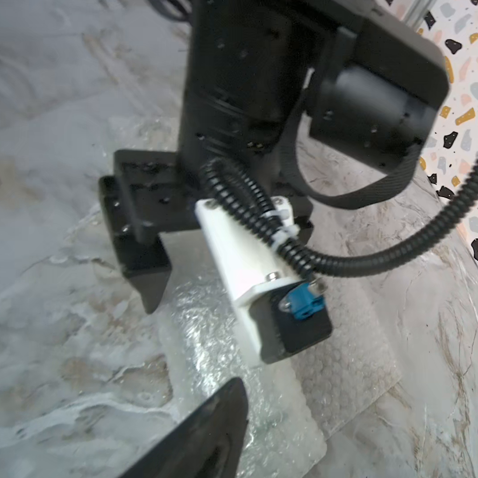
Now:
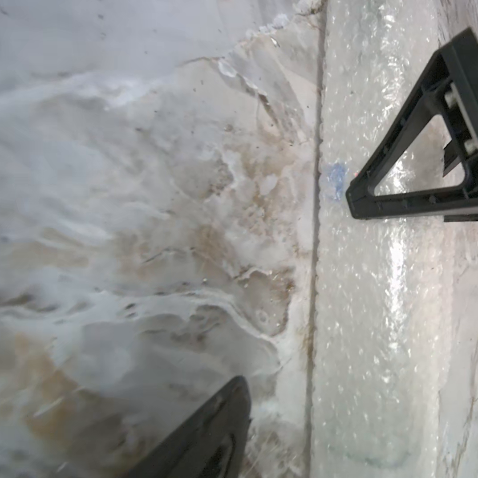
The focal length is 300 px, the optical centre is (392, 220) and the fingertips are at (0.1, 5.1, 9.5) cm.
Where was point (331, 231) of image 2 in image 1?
[183, 316]
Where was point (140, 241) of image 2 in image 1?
[17, 388]
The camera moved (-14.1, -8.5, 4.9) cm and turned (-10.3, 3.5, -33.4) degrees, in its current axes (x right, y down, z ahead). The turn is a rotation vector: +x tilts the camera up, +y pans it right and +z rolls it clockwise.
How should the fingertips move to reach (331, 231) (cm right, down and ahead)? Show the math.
In image 1: (183, 316)
Lens distortion: small
With the camera's turn undone = (183, 316) rotated by (10.3, -3.5, 33.4) degrees = (152, 125)
Parallax in x = 152 - 331 = -179 px
Pixels from centre = 152 - 392 = -240 px
Depth = (focal length * move right - pixels from centre * move ahead) / parallax = (300 * (-14.1) - (-240) * 4.9) / (-179) = (-4230 - (-1176)) / (-179) = -3054 / (-179) = 17.1 cm
Right of the camera = (x - centre x) * depth / focal length = (331 - 392) * 17.1 / 300 = -3.5 cm
Down from the camera = (y - centre y) * depth / focal length = (231 - 220) * 17.1 / 300 = 0.6 cm
Offset = (right, down, depth) - fingertips = (-3.5, 0.6, 17.1) - (0.1, 5.1, 9.5) = (-3.6, -4.5, 7.6) cm
Between the fingers? no
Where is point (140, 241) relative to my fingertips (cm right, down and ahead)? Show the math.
In image 1: (17, 388)
Lens distortion: small
With the camera's turn undone = (17, 388) rotated by (10.3, -3.5, 33.4) degrees = (-45, 90)
Parallax in x = -45 - 140 = -185 px
Pixels from centre = -45 - 392 = -437 px
Depth = (focal length * move right - pixels from centre * move ahead) / parallax = (300 * (-14.1) - (-437) * 4.9) / (-185) = (-4230 - (-2141.3)) / (-185) = -2088.7 / (-185) = 11.3 cm
Right of the camera = (x - centre x) * depth / focal length = (140 - 392) * 11.3 / 300 = -9.5 cm
Down from the camera = (y - centre y) * depth / focal length = (241 - 220) * 11.3 / 300 = 0.8 cm
Offset = (right, down, depth) - fingertips = (-9.5, 0.8, 11.3) - (0.1, 5.1, 9.5) = (-9.6, -4.3, 1.8) cm
Between the fingers? no
